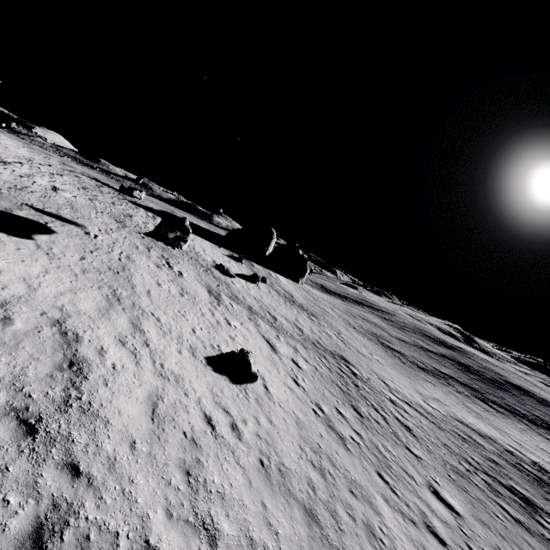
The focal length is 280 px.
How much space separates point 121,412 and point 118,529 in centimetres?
285

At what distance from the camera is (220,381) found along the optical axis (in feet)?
38.5

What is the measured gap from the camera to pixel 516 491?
17.8 meters

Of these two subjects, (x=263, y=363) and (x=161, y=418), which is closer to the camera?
(x=161, y=418)

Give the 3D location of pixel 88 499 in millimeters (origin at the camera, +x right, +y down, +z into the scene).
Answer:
(-3705, 4475, 5477)

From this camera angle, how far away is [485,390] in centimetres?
4253

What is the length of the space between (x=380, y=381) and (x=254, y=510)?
2179 cm

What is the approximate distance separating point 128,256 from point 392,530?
18825 mm

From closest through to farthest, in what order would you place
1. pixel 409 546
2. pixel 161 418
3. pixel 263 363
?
pixel 161 418 < pixel 409 546 < pixel 263 363

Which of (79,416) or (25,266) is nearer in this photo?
(79,416)

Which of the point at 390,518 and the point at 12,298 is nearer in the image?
the point at 12,298

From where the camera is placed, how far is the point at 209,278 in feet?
80.9

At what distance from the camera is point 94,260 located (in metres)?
14.5

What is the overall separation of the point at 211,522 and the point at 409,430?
16840 millimetres

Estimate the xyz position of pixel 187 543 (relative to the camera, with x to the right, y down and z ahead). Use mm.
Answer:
(-1840, 5665, 5801)

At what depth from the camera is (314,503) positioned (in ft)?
28.8

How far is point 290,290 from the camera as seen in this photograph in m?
47.0

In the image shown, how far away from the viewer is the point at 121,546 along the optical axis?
16.9 ft

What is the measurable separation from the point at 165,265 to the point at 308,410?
1397 centimetres

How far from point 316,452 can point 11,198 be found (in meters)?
20.3

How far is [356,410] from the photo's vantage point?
17250 mm

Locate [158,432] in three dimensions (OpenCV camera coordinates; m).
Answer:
(-3.28, 4.45, 7.75)

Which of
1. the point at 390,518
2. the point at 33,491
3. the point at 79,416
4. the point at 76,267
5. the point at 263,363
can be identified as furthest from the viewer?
the point at 263,363
